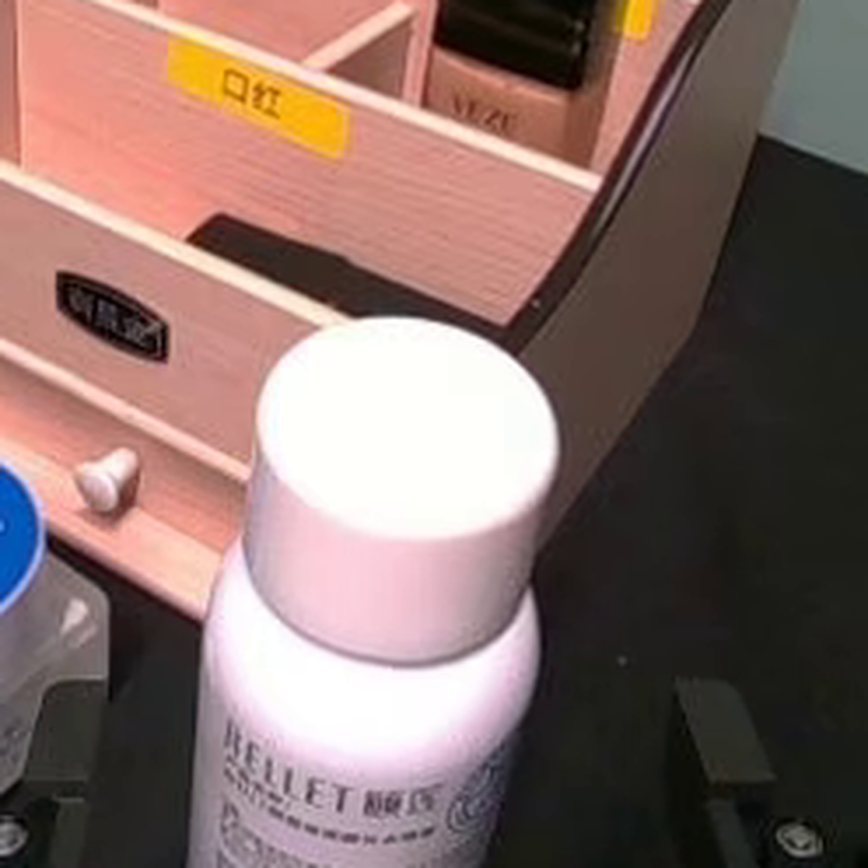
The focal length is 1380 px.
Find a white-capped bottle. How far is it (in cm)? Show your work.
Location: (372, 631)
Opposite edges: (204, 665), (528, 698)
Size in the image = √((528 − 204)² + (698 − 665)²) = 326 px
Real size ≈ 4.0 cm
Distance from the camera = focal length × real size / size in the image = 1380 × 4.0 / 326 = 16.9 cm
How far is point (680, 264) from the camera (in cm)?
35.7
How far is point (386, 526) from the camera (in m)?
0.15
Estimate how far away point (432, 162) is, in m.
0.30
